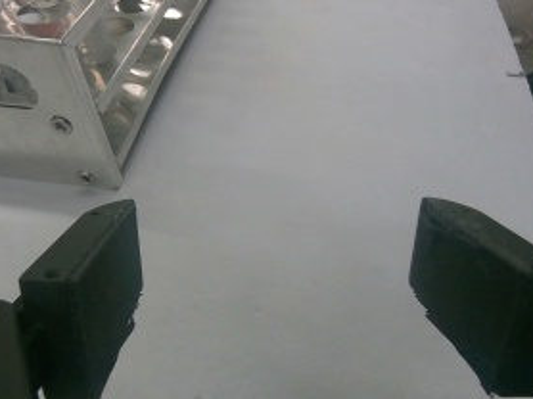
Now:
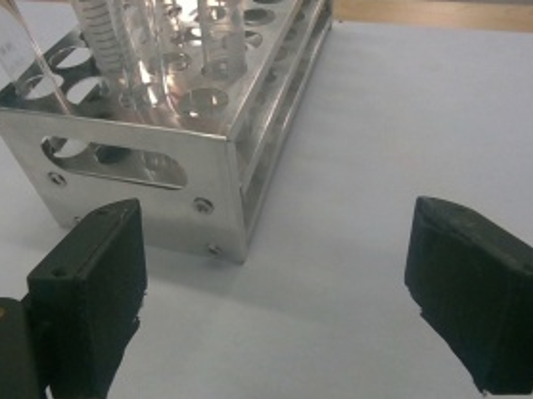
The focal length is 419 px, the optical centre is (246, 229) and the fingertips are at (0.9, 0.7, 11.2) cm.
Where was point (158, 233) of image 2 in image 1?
[28, 163]
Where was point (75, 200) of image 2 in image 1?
out of view
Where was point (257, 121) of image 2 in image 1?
[123, 45]
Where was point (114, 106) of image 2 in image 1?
out of view
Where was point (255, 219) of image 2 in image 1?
[130, 146]
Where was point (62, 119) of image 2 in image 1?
out of view
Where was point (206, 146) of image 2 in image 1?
[43, 52]
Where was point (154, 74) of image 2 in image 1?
out of view
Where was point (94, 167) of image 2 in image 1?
out of view
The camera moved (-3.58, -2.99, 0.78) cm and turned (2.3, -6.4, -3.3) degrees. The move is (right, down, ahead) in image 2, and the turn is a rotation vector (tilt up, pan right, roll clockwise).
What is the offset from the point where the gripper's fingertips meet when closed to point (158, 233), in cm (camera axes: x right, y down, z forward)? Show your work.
Same point in image 1: (28, 163)
Lens distortion: small
With the camera's turn undone = (28, 163) rotated by (-2.3, 6.4, 3.3) degrees = (89, 172)
Disparity in x = 89 - 158 = -69 px
Pixels from centre = 89 - 246 = -157 px
Depth = (focal length * move right - pixels from centre * move ahead) / disparity = (419 * (-3.58) - (-157) * 0.78) / (-69) = (-1500.02 - (-122.46)) / (-69) = -1377.56 / (-69) = 20.0 cm
Right of the camera = (x - centre x) * depth / focal length = (158 - 246) * 20.0 / 419 = -4.2 cm
Down from the camera = (y - centre y) * depth / focal length = (233 - 229) * 20.0 / 419 = 0.2 cm
Offset = (right, down, depth) - fingertips = (-4.2, 0.2, 20.0) - (0.9, 0.7, 11.2) = (-5.1, -0.5, 8.8) cm
Between the fingers? no
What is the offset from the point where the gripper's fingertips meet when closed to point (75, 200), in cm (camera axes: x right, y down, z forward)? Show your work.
Same point in image 1: out of view, so can't triangulate
Depth by eye ≈ 19.4 cm
Right of the camera = (x - centre x) * depth / focal length = (75 - 246) * 19.4 / 419 = -7.9 cm
Down from the camera = (y - centre y) * depth / focal length = (200 - 229) * 19.4 / 419 = -1.3 cm
Offset = (right, down, depth) - fingertips = (-7.9, -1.3, 19.4) - (0.9, 0.7, 11.2) = (-8.8, -2.0, 8.2) cm
Between the fingers? no
